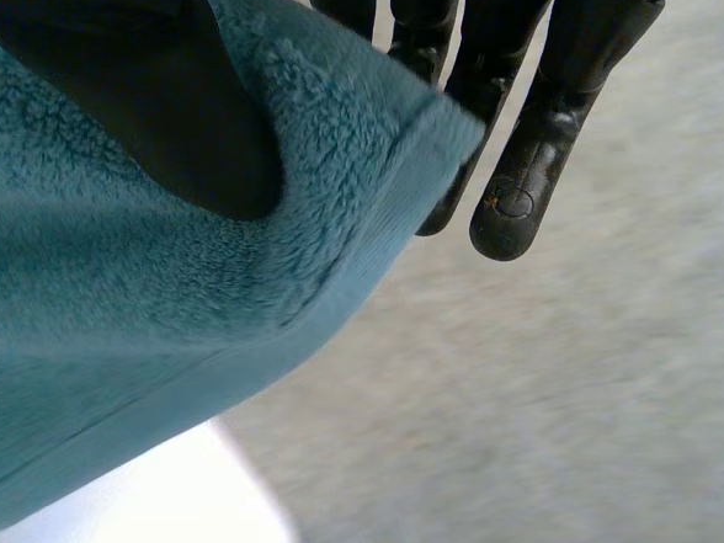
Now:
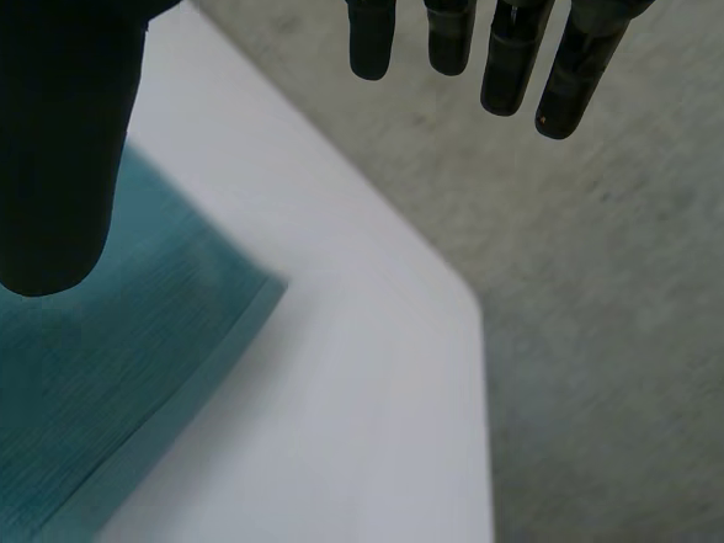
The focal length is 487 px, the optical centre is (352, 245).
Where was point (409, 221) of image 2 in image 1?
[238, 447]
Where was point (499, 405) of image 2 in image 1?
out of view
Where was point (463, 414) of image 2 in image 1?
out of view
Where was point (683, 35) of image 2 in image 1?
[483, 317]
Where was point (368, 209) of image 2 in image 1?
[194, 435]
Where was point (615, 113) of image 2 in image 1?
[431, 372]
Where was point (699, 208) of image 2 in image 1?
[500, 465]
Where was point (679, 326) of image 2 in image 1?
out of view
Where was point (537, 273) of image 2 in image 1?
[358, 515]
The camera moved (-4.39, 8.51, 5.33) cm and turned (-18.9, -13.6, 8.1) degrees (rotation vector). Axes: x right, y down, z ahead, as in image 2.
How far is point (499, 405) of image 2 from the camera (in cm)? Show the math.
Match in image 1: out of view, so can't triangulate
Depth ≈ 75.9 cm
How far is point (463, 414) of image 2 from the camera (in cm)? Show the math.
Match in image 1: out of view, so can't triangulate
Depth ≈ 44.0 cm
